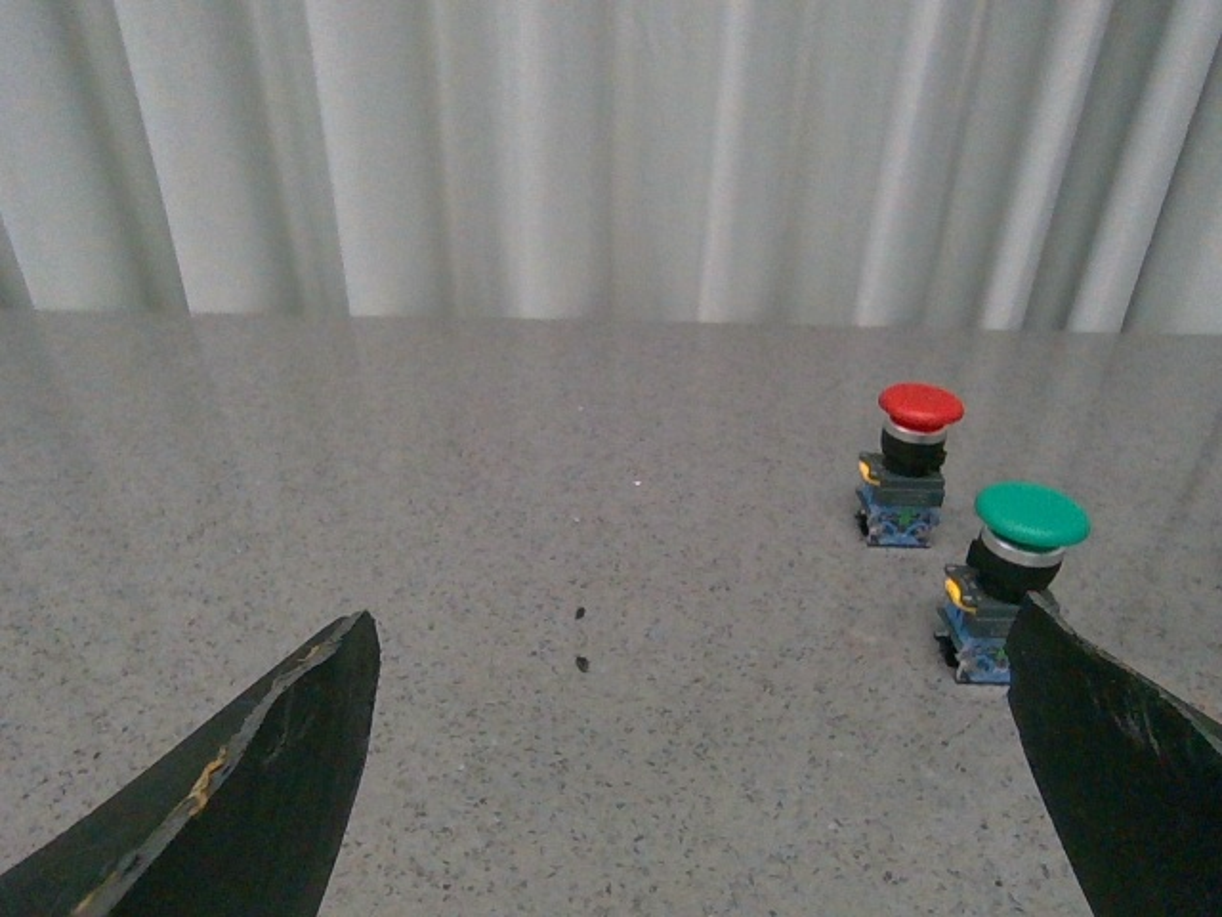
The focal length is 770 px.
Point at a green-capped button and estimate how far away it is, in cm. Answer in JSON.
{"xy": [1028, 514], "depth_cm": 27.4}
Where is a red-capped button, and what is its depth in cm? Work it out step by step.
Position in the image: (927, 409)
Opposite edges: (881, 397), (961, 417)
Size in pixels = sqrt((961 - 881)**2 + (417 - 397)**2) = 82 px
Real size ~ 3.6 cm
Depth = focal length * real size / size in pixels = 770 * 3.6 / 82 = 33.8 cm
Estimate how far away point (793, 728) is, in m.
0.280
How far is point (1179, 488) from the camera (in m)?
0.437
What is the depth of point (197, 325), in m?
0.690
